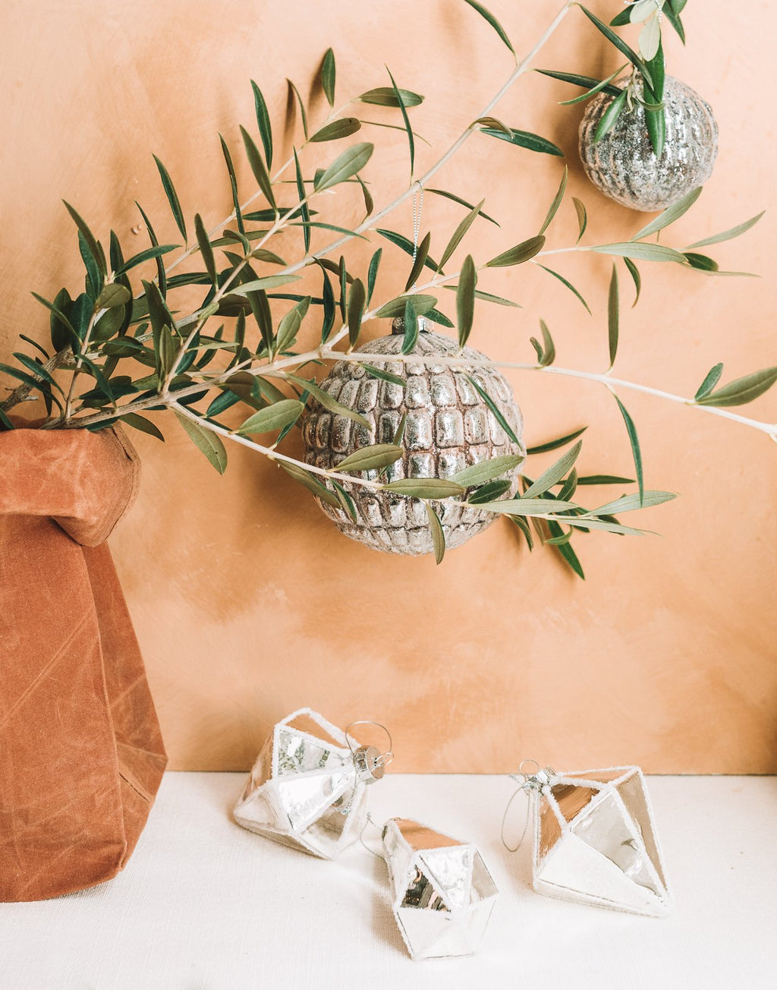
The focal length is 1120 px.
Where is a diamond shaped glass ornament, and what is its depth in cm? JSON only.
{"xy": [597, 840], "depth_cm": 50.8}
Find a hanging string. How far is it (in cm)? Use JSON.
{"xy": [530, 789], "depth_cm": 52.9}
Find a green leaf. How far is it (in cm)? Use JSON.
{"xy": [633, 443], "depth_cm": 45.2}
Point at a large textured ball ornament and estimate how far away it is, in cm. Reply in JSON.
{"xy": [423, 439], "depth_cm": 47.9}
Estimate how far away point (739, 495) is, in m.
0.588
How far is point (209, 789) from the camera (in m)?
0.589
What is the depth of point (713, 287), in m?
0.565
